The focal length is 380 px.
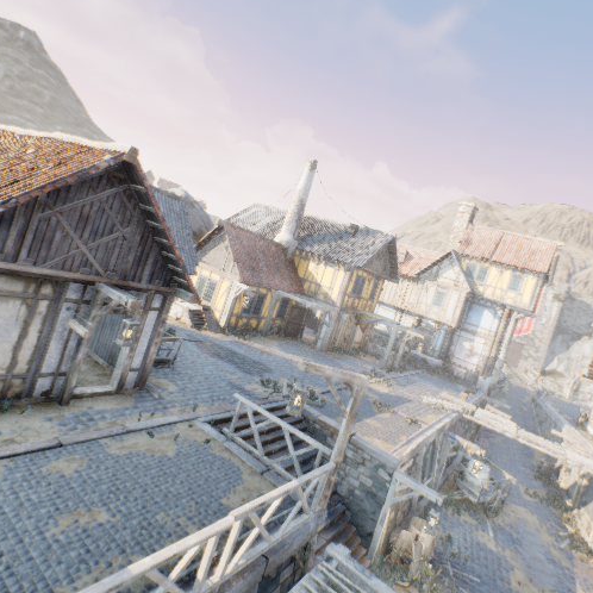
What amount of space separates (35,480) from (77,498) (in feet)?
2.66

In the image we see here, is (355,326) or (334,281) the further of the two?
(355,326)

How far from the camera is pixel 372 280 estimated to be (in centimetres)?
2734

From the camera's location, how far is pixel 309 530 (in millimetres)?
7818

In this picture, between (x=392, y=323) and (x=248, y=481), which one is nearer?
(x=248, y=481)

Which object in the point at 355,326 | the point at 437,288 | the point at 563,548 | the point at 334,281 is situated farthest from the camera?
the point at 437,288

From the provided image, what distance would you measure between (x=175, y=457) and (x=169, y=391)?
348 cm

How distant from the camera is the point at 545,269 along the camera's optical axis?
27.3 metres

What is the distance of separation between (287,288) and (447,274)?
49.2ft

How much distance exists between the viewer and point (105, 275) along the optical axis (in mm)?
9099

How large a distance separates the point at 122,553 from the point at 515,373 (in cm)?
5469

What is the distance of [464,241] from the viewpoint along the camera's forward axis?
31.3 m

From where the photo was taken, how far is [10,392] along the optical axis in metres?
8.68

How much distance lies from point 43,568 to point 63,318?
200 inches

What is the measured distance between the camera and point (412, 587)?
11888mm

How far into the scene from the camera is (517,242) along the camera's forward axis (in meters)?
30.1

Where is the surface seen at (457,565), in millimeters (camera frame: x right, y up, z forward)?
(5610, -9199, 13538)

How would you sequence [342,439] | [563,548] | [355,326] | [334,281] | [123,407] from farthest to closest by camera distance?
[355,326] → [334,281] → [563,548] → [123,407] → [342,439]

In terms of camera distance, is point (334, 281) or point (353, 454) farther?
point (334, 281)

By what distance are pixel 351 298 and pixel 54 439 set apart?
19.9 metres

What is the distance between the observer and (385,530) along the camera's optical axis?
40.6 ft

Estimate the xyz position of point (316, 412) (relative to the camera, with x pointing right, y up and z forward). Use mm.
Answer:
(754, -4105, 13957)

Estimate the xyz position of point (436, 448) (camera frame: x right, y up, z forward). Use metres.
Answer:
(6.34, -6.76, 17.32)
